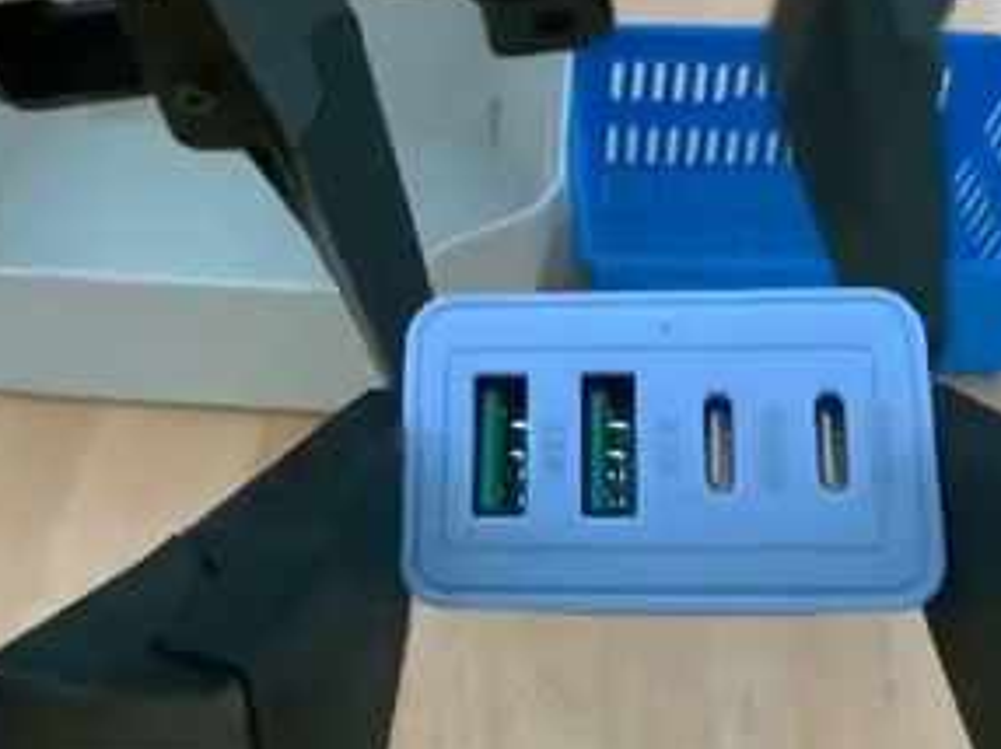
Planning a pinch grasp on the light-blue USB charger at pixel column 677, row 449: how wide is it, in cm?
2.6 cm
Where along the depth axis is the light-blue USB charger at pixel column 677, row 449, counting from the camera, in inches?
3.7 in
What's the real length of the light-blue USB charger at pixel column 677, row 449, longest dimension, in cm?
4.4 cm
